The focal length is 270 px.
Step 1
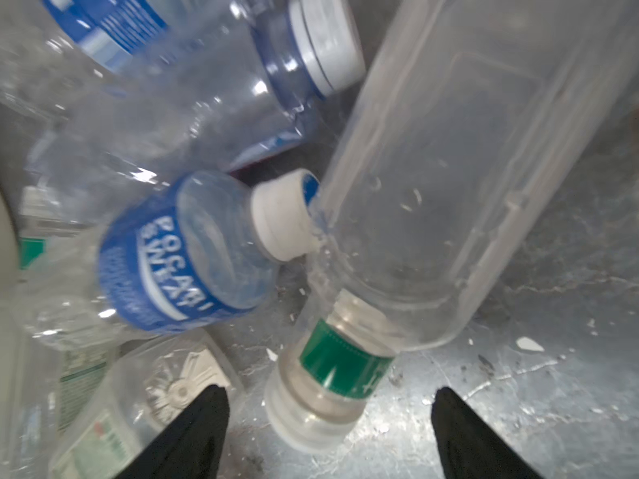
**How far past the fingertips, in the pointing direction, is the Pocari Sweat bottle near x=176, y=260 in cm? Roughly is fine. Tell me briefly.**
2 cm ahead.

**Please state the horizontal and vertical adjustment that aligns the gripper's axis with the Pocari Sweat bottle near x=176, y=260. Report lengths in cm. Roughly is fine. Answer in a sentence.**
Translate 5 cm to the left and 4 cm up.

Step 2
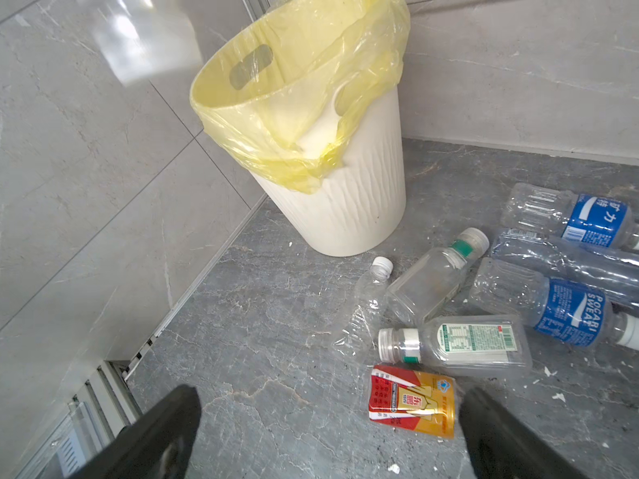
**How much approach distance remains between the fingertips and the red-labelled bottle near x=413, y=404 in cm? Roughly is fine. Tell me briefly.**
13 cm from the fingertips.

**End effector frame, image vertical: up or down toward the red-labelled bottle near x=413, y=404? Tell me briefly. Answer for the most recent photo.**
Down from the camera's view.

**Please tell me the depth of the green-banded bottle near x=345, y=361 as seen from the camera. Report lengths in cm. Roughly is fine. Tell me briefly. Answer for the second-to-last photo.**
Close to 9 cm.

